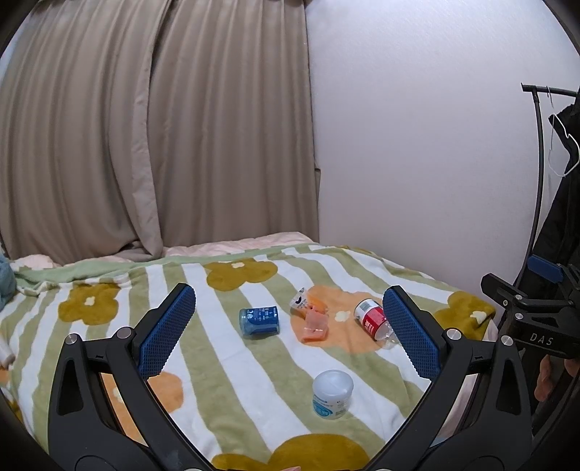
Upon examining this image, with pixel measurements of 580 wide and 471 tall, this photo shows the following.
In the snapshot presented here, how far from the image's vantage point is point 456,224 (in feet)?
2.09

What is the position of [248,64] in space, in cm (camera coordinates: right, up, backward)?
(-23.5, 94.8, -104.9)

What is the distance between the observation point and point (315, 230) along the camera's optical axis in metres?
1.33

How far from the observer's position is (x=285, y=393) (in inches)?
11.99

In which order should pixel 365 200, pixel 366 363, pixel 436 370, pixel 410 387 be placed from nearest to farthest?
pixel 436 370 → pixel 410 387 → pixel 366 363 → pixel 365 200

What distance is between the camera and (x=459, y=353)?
0.164 feet

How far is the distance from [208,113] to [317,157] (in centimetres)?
67.2

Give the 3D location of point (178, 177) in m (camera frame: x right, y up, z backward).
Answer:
(-0.538, 0.237, -0.989)

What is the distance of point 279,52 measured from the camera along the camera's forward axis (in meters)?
1.12

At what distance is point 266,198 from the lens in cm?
125.0

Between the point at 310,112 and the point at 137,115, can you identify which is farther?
the point at 310,112

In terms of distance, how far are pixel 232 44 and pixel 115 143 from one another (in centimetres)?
86.7

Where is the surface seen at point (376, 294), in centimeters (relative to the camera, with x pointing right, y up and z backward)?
(25.4, -19.7, -58.7)

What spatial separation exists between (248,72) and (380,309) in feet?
4.31

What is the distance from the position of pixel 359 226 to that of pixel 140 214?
38.38 inches

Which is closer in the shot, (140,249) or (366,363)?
(366,363)

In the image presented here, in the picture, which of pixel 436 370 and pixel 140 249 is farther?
pixel 140 249

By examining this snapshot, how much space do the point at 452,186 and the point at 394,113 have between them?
0.40 m

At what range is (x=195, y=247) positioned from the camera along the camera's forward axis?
1.01m

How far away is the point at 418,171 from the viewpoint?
0.76 m

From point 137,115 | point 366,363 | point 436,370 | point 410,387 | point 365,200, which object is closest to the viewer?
point 436,370

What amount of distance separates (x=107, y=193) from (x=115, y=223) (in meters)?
0.14

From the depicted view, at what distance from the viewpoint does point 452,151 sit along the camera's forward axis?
0.62 meters
